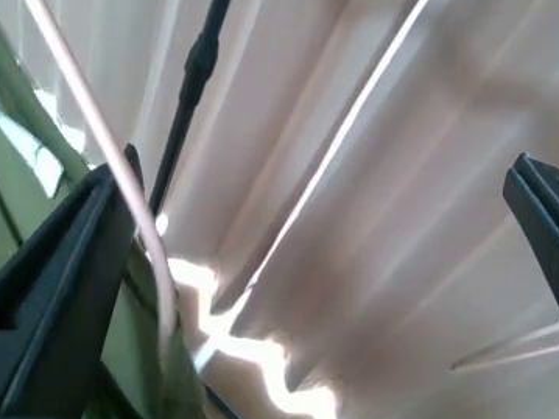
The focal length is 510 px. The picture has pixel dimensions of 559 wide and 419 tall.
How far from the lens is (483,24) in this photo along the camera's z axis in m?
0.567

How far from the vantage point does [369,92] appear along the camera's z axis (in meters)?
0.700

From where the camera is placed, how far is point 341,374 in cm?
111.7

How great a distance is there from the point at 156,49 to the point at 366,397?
0.837 metres

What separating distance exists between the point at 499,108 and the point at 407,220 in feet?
0.771

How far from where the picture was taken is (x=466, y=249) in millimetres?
748

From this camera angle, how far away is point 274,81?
776 millimetres

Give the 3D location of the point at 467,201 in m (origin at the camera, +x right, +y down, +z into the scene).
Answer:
(0.266, -0.012, 0.704)

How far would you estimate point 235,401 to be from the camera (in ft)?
3.769

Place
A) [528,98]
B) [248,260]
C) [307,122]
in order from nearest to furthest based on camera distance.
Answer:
[528,98] < [307,122] < [248,260]

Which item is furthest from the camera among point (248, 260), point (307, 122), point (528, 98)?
point (248, 260)

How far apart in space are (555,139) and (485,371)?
1.454 ft

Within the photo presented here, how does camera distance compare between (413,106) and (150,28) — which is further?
(150,28)

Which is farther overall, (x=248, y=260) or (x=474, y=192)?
(x=248, y=260)

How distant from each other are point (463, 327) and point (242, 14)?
0.617 m

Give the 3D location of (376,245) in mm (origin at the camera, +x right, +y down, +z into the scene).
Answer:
(164, 59, 851)

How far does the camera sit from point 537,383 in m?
0.793

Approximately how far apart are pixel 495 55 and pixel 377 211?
12.20 inches

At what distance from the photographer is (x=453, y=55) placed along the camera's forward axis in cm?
60.7

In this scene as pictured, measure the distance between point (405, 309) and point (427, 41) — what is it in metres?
0.476

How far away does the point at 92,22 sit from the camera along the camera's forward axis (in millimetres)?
989

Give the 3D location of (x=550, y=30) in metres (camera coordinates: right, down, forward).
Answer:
(0.296, -0.196, 0.534)

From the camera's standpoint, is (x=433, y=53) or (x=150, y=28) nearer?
(x=433, y=53)
